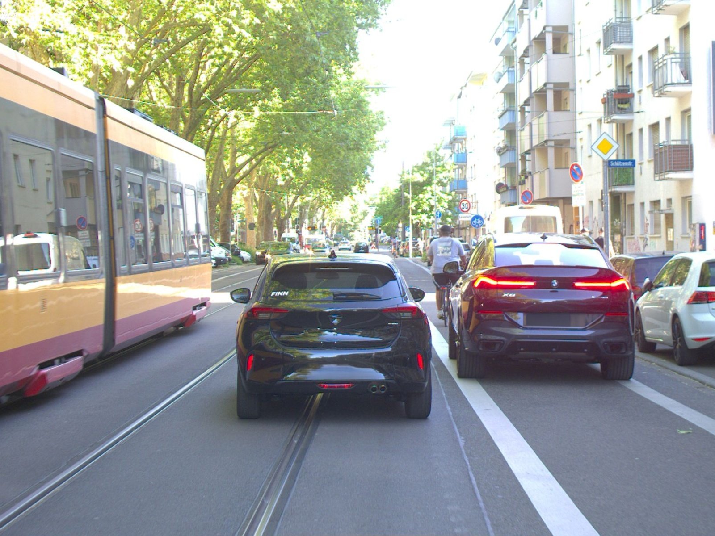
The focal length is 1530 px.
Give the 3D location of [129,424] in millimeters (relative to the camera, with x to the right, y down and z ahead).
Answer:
(-1973, 1345, 13295)

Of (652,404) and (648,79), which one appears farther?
(648,79)

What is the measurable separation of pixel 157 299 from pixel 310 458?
9539 millimetres

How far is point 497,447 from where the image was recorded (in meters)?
11.7

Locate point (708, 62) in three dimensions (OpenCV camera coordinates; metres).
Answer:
(10.88, -6.34, 47.37)

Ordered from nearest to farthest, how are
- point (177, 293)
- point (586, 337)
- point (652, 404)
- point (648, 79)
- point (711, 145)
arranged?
point (652, 404) < point (586, 337) < point (177, 293) < point (711, 145) < point (648, 79)

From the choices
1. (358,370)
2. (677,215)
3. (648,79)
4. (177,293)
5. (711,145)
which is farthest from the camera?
(648,79)

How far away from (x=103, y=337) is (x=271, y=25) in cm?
3881

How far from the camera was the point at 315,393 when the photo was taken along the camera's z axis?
41.5 feet

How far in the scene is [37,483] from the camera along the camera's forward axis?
1000cm

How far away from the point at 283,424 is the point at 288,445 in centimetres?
113

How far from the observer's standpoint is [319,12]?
171 ft

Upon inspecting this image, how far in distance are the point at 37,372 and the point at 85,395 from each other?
7.81 feet

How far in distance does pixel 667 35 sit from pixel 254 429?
43772mm

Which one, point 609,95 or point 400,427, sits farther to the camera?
point 609,95

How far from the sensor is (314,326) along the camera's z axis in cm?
1266

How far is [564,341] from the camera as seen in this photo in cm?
1657

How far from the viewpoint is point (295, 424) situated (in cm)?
1316

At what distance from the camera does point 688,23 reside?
50328 millimetres

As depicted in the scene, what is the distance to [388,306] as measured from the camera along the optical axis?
41.8 ft

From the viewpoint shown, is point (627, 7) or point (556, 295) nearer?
point (556, 295)

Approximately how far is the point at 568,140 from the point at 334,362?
208 feet

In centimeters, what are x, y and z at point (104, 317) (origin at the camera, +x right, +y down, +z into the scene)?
(-273, 53, 1653)
